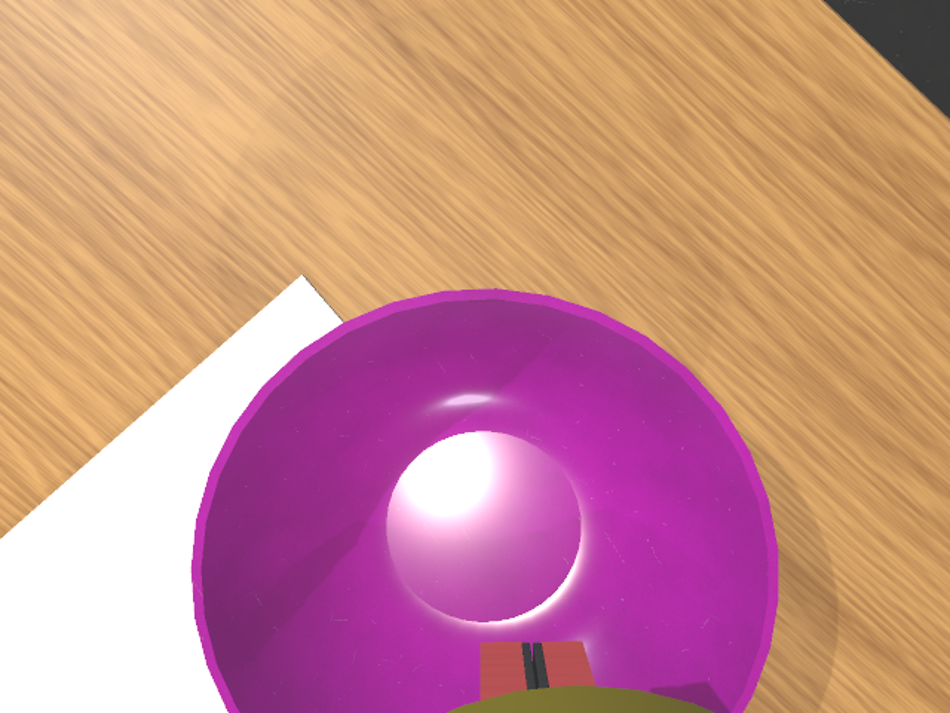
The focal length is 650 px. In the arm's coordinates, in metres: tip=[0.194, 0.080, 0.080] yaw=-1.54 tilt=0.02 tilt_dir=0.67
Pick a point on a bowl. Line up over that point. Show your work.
Bowl: at (481, 516)
Going straight down, the gripper lands at: (514, 522)
Gap right in the picture ≈ -0.012 m
Gap up in the picture ≈ 0.002 m
Picture right, in the arm's axes = (cos(yaw), sin(yaw)) = (cos(-1.54), sin(-1.54)) = (0.031, -1.000)
Picture up, in the arm's axes = (-sin(yaw), cos(yaw)) = (1.000, 0.031)
Move = gap right × picture right + gap up × picture up = -0.012 × (0.031, -1.000) + 0.002 × (1.000, 0.031) = (0.002, 0.012) m
Goal = tip + move = (0.194, 0.080) + (0.002, 0.012) = (0.196, 0.092) m
Distance to move = √(0.002² + 0.012²) = 0.012 m
Already lined up (within 0.02 m)? 0.012 < 0.02, so yes
